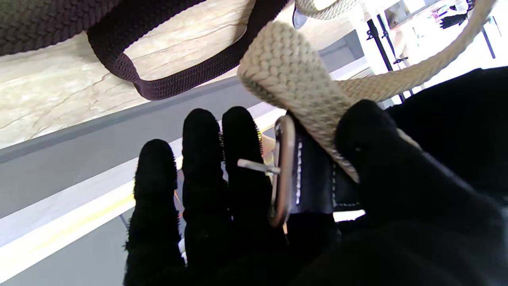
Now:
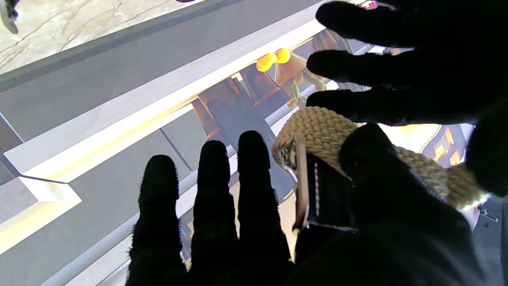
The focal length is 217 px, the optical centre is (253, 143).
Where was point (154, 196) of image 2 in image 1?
on the gripper
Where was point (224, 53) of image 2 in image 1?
hidden
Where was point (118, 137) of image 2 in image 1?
[72, 226]
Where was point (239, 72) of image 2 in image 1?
hidden
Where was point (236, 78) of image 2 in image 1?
hidden
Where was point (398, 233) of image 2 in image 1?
on the gripper
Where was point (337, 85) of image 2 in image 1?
hidden
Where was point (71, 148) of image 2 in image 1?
[15, 241]
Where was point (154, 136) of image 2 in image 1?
[113, 223]
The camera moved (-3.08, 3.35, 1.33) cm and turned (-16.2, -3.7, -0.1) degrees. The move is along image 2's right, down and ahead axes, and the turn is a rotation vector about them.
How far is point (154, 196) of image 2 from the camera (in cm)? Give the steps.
Match in image 1: it moves with the camera, so can't triangulate
Depth by eye ≈ 10.5 cm
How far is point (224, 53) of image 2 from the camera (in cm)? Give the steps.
Match in image 1: hidden, so can't triangulate
Depth by eye ≈ 40.7 cm
